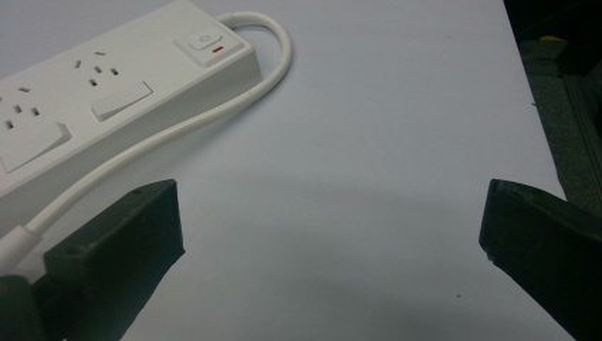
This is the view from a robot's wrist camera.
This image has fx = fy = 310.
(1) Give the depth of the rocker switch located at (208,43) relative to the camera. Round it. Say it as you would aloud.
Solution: eighteen centimetres
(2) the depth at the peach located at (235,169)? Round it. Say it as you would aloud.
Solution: no peach in this image
